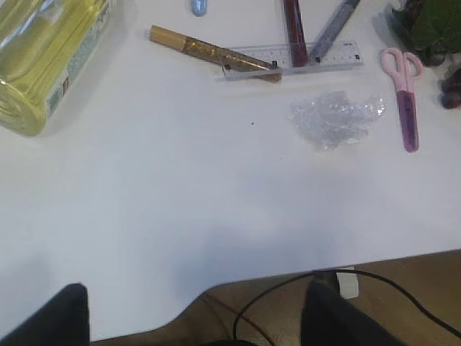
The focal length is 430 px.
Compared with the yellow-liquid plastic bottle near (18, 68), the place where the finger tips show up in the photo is lower.
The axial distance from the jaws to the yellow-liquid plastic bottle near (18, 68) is 19 centimeters.
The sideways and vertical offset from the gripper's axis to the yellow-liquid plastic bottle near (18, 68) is 11 centimeters to the left and 5 centimeters up.
